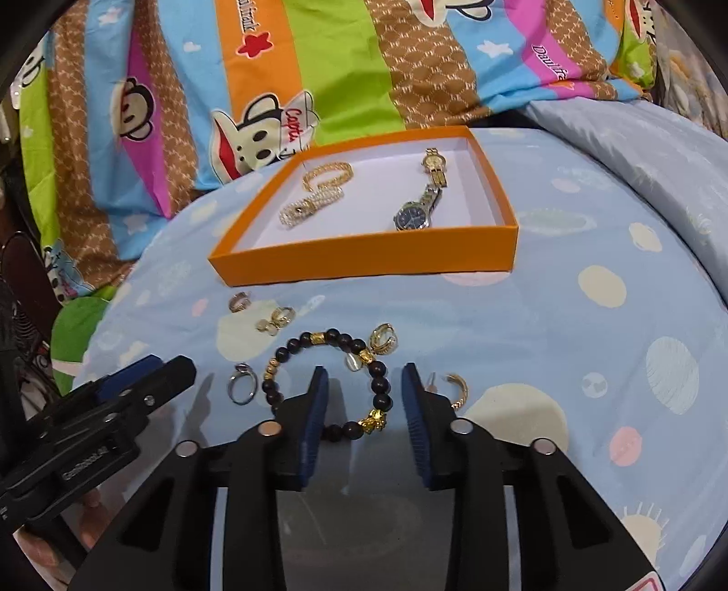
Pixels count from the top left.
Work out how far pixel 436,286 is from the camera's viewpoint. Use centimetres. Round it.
16 cm
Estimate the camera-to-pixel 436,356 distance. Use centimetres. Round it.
13 cm
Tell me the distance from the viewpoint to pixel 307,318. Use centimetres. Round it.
16 cm
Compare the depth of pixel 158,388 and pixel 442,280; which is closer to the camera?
pixel 158,388
